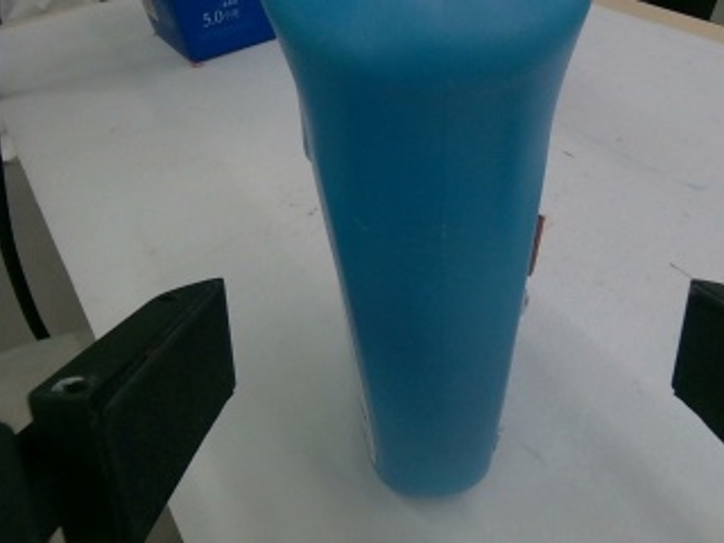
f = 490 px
Input: Between the point at (507,304) and the point at (433,415), how far is it? [cm] No need to be exact. Answer in JSON.
Output: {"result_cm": 4}
Input: If I drew a straight line from the point at (419,261) to the point at (469,442), how long would it be? [cm] No need to be exact. Answer in JSON.
Output: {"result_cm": 7}
Input: What distance is the point at (507,304) from the camera at? [cm] No need to be exact. Answer in JSON.
Output: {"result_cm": 10}
